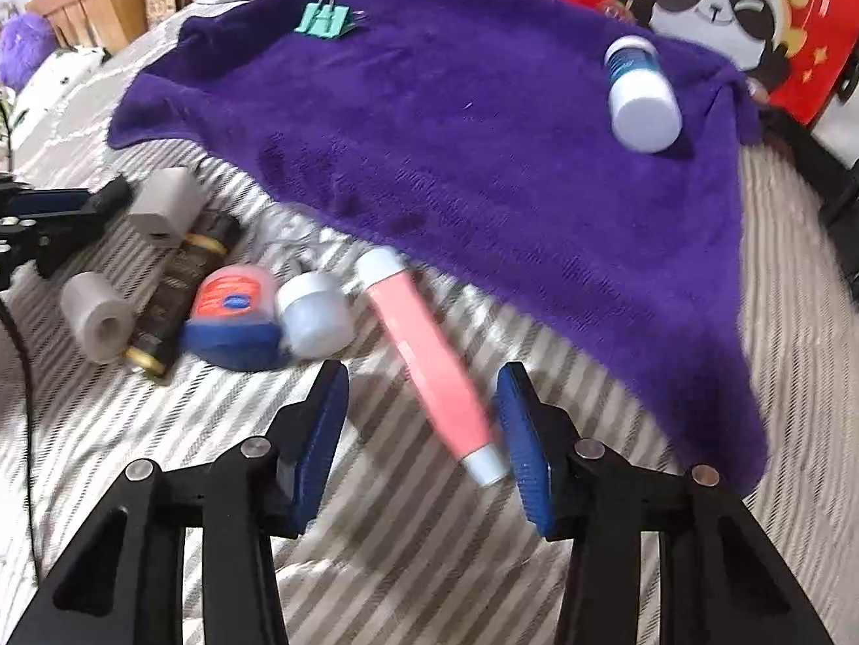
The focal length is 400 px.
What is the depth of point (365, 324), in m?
0.141
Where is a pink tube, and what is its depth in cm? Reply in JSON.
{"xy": [429, 367], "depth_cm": 12.4}
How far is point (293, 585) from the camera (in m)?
0.092
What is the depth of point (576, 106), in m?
0.200
